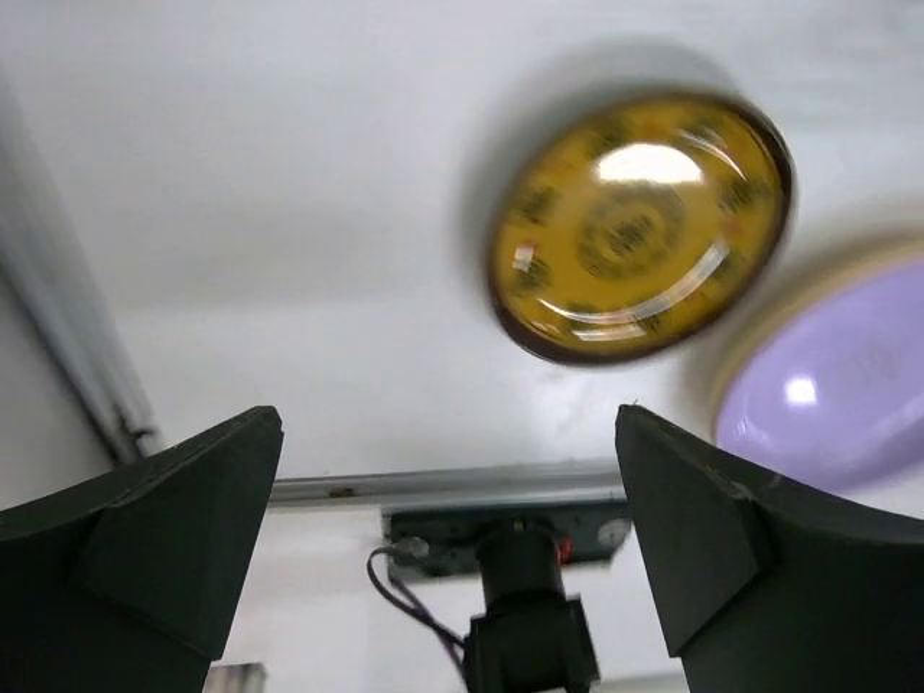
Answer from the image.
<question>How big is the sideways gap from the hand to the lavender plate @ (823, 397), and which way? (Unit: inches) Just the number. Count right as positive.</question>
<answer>9.7</answer>
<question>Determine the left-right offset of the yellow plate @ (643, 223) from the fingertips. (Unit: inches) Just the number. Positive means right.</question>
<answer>3.6</answer>
